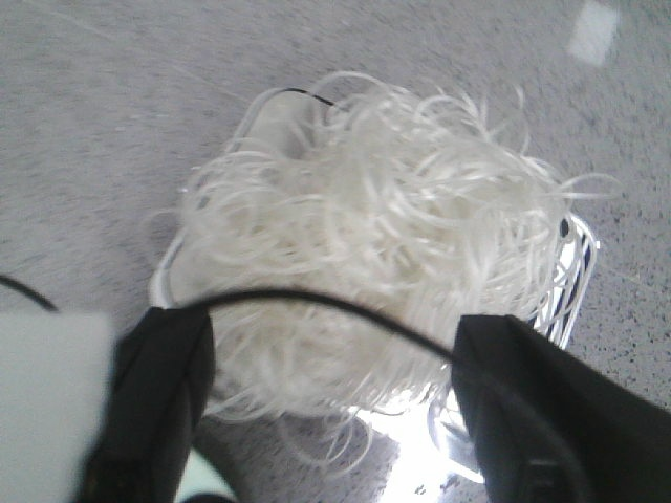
Seen from the camera, pixel (167, 146) lies at a depth of 31.2 cm.
When pixel (376, 83) and pixel (533, 425) are compared by distance to the camera, the closer is pixel (533, 425).
From the viewpoint, pixel (622, 375) is farther than pixel (607, 403) by approximately 20.8 cm.
In this image, the depth of pixel (14, 458) is roughly 6.7 cm.
